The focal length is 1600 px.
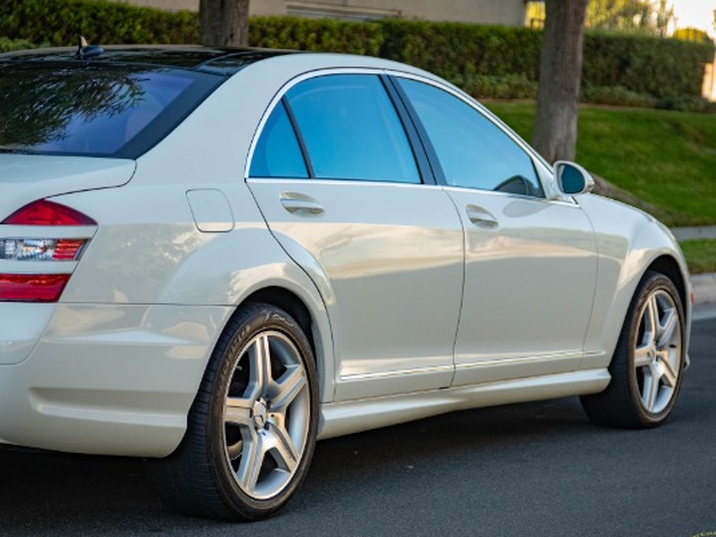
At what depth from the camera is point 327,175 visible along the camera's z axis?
5.80 meters

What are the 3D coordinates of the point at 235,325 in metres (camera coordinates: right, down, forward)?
(-0.39, 0.18, 5.17)

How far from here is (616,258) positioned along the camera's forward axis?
735 centimetres

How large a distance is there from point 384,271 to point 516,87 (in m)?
20.4

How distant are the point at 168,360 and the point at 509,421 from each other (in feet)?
10.8

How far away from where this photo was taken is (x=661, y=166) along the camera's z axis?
78.2 feet

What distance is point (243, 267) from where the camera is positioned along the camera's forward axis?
16.9ft

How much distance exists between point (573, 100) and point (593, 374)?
1167 centimetres

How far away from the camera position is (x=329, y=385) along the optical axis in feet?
18.7

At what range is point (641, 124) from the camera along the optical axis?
26467 mm

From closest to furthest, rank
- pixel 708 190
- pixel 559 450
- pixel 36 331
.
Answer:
pixel 36 331 < pixel 559 450 < pixel 708 190

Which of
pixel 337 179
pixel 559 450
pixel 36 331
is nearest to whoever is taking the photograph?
pixel 36 331

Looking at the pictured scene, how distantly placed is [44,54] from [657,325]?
3.29 m

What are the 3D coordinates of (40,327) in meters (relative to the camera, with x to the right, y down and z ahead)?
(-0.92, 0.17, 4.66)

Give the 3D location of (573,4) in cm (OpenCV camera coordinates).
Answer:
(248, -304, 1845)

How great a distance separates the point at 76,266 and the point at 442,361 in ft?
6.54

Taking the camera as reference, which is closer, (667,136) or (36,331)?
(36,331)

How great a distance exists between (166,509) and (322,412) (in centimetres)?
65

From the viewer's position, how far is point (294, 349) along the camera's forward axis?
5.47 m

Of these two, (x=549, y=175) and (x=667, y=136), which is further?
(x=667, y=136)

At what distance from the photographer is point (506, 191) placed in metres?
6.84

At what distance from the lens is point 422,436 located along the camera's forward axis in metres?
7.38
